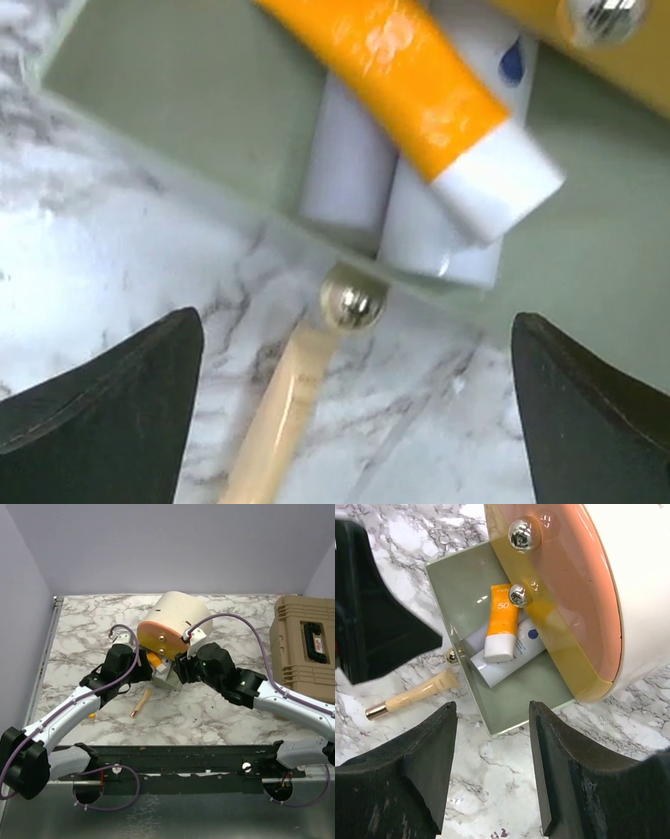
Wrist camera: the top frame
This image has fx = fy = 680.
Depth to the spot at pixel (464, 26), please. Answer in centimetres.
Looks like 22.9 centimetres.
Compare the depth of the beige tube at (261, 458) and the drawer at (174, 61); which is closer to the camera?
The drawer is closest.
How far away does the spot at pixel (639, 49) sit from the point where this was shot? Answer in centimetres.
Depth: 18.2 centimetres.
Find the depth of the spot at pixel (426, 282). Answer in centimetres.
Looks like 25.3 centimetres.
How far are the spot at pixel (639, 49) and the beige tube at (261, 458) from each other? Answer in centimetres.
My estimate is 19.1 centimetres.
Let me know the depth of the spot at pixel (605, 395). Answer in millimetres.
Its depth is about 94 millimetres.
